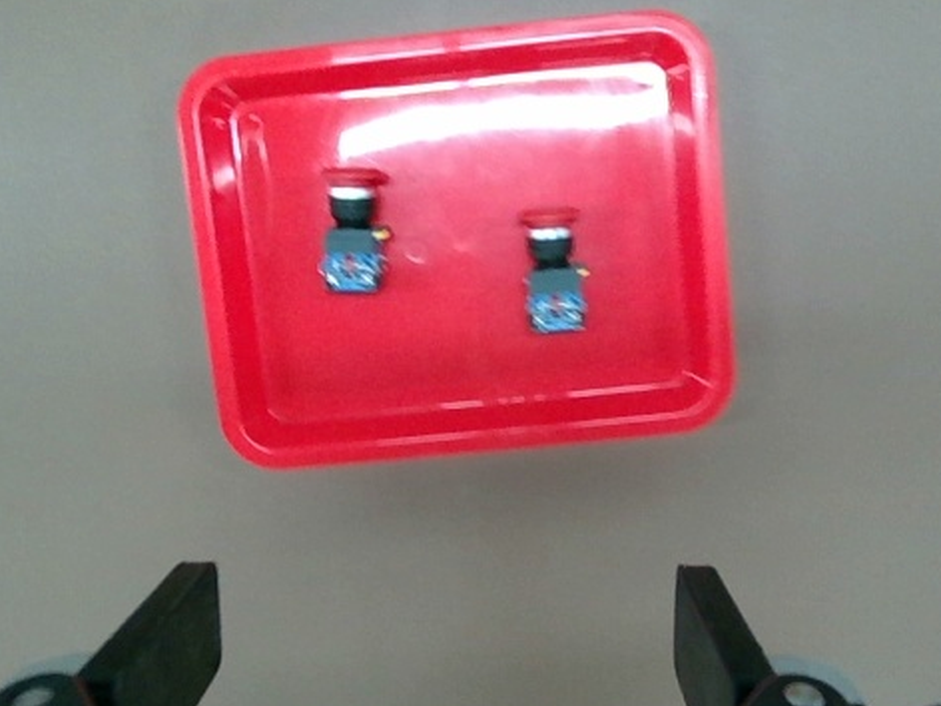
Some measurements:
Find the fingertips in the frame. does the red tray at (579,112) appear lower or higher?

Higher.

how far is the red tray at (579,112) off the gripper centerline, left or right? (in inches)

Right 2.4 in.

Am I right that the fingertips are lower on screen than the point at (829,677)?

No.

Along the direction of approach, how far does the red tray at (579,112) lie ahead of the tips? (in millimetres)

Roughly 350 mm.

